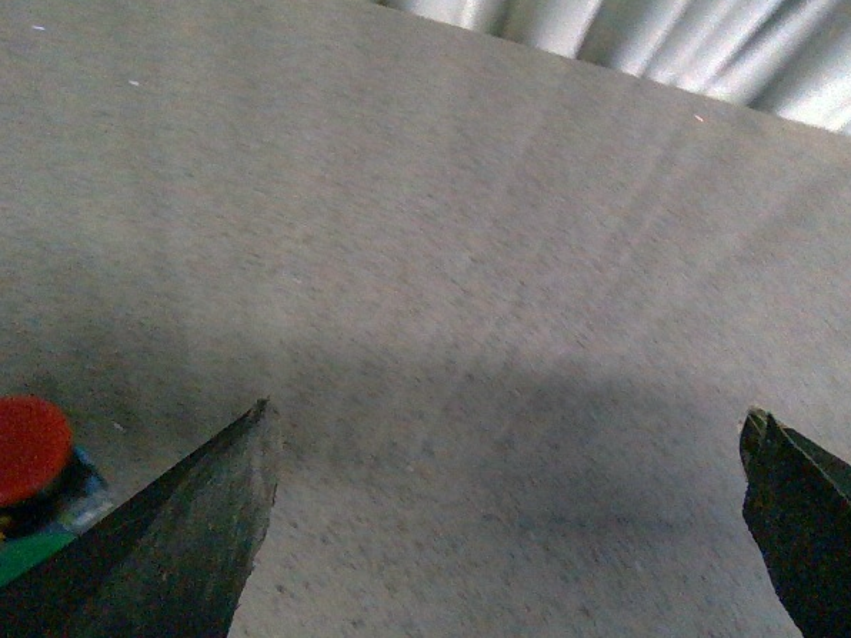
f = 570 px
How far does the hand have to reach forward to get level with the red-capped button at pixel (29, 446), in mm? 32
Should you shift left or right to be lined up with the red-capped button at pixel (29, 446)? left
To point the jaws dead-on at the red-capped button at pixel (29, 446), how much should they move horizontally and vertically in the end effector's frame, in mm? 120 left, then 36 down
